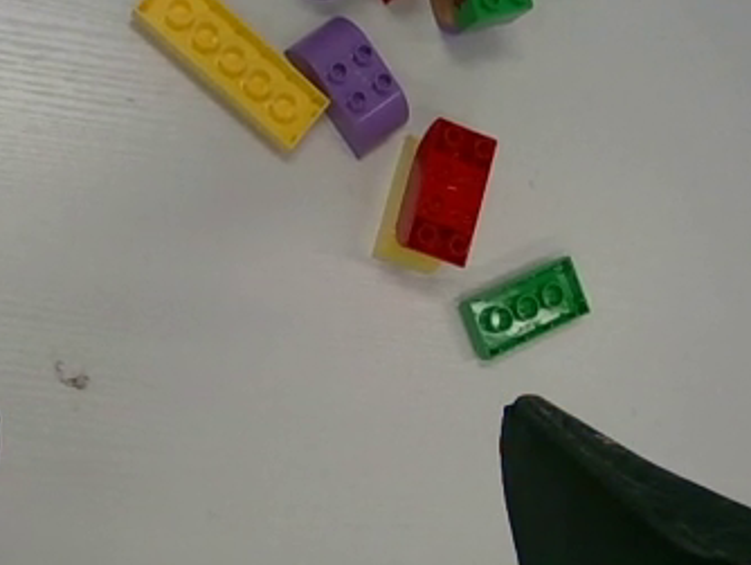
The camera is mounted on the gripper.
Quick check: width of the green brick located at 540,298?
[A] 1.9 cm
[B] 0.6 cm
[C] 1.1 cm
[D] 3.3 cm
D
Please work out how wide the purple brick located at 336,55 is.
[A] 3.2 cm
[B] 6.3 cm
A
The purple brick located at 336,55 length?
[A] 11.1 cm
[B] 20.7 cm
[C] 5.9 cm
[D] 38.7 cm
C
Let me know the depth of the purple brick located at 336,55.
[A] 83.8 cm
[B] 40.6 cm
B
